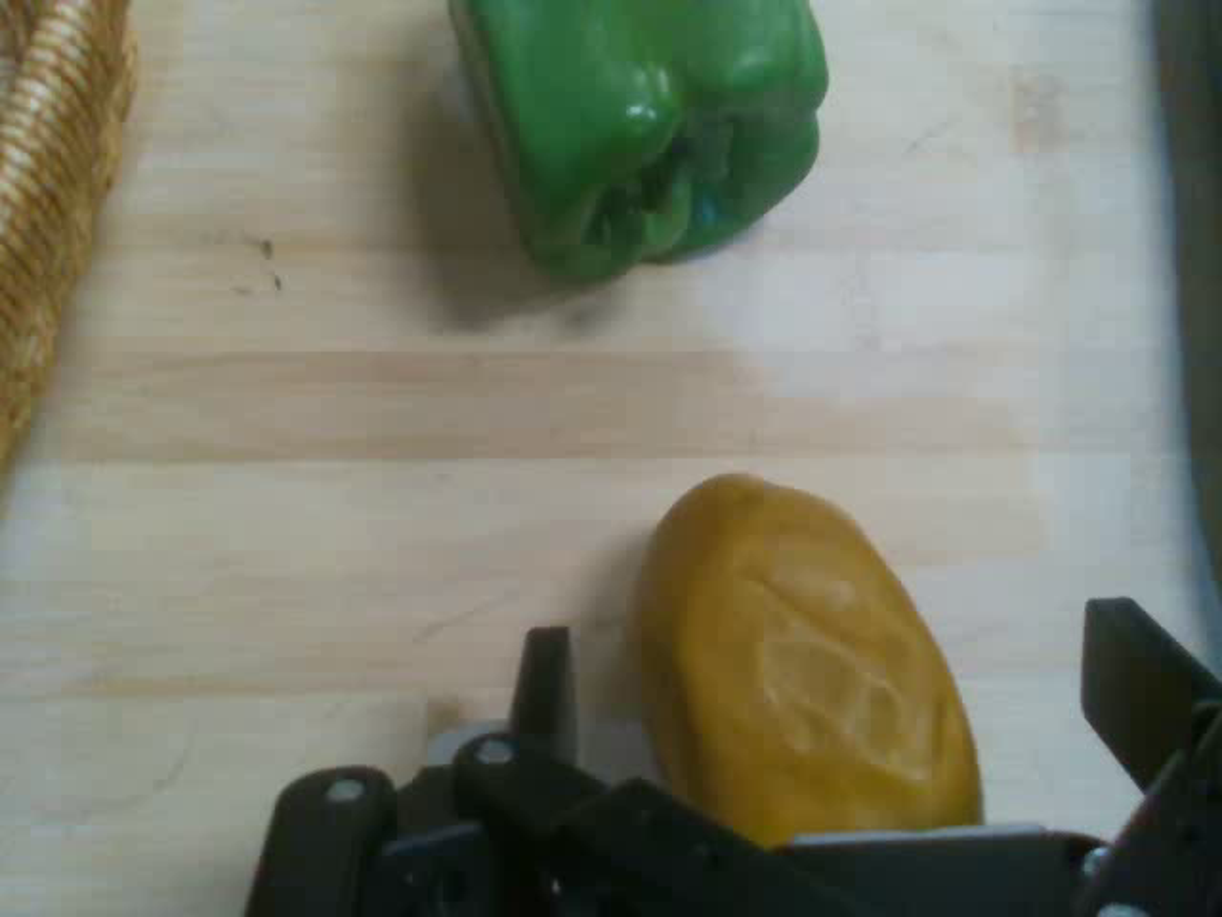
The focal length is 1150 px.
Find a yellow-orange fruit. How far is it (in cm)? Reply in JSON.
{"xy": [808, 663], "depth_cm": 18.3}
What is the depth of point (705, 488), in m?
0.22
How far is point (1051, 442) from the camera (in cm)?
25.8
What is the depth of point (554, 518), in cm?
24.7
